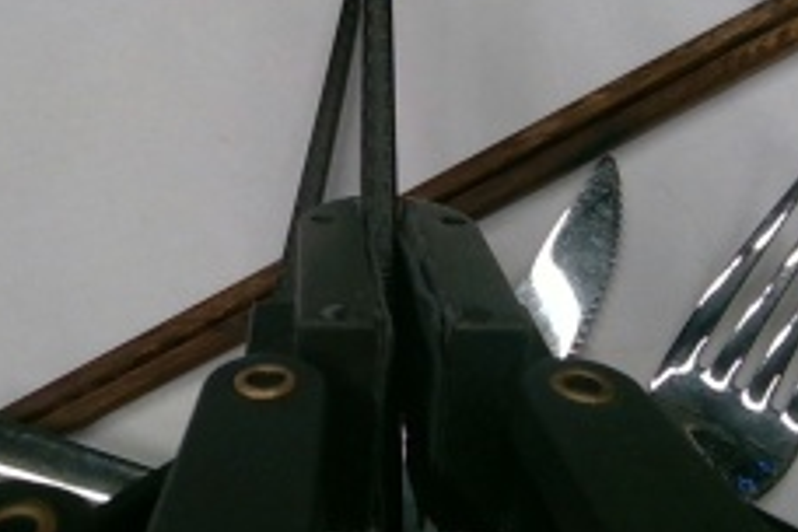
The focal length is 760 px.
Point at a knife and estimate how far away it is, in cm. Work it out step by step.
Position in the image: (558, 292)
Edges: (548, 239), (611, 270)
Span in pixels = √((611 - 548)² + (270 - 239)²) = 70 px
Physical span ≈ 1.3 cm
Depth = focal length · physical span / span in pixels = 760 · 1.3 / 70 = 14.1 cm
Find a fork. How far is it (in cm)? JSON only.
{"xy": [743, 428], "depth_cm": 12.5}
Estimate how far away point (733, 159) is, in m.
0.15
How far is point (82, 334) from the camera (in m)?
0.15
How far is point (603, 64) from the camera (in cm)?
16.5
